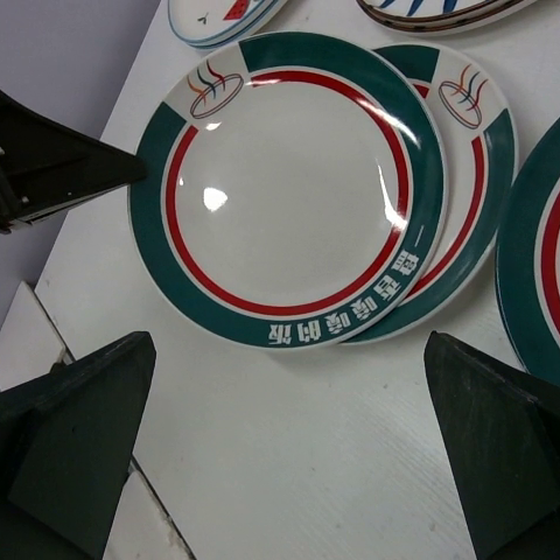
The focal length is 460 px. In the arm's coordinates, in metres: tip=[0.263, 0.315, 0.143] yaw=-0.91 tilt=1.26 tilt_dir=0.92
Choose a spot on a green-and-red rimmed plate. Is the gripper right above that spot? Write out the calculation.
Green-and-red rimmed plate: at (468, 105)
Spot straight below the gripper: (445, 375)
Gap right in the image ≈ 0.035 m
Gap up in the image ≈ 0.150 m
Image right, in the arm's axes = (cos(yaw), sin(yaw)) = (cos(-0.91), sin(-0.91)) = (0.614, -0.790)
Image up, in the arm's axes = (-sin(yaw), cos(yaw)) = (0.790, 0.614)
Move = gap right · image right + gap up · image up = 0.035 · (0.614, -0.790) + 0.150 · (0.790, 0.614) = (0.140, 0.064) m
Goal = tip + move = (0.263, 0.315) + (0.140, 0.064) = (0.403, 0.379) m
Length of the move = √(0.140² + 0.064²) = 0.154 m
Lined up (within 0.02 m)? 0.154 ≥ 0.02, so no
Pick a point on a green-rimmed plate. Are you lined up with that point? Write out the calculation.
Green-rimmed plate: at (286, 210)
Spot straight below the gripper: (445, 375)
Gap right in the image ≈ -0.077 m
Gap up in the image ≈ 0.106 m
Image right, in the arm's axes = (cos(yaw), sin(yaw)) = (cos(-0.91), sin(-0.91)) = (0.614, -0.790)
Image up, in the arm's axes = (-sin(yaw), cos(yaw)) = (0.790, 0.614)
Move = gap right · image right + gap up · image up = -0.077 · (0.614, -0.790) + 0.106 · (0.790, 0.614) = (0.036, 0.126) m
Goal = tip + move = (0.263, 0.315) + (0.036, 0.126) = (0.299, 0.441) m
Length of the move = √(0.036² + 0.126²) = 0.131 m
Lined up (within 0.02 m)? 0.131 ≥ 0.02, so no
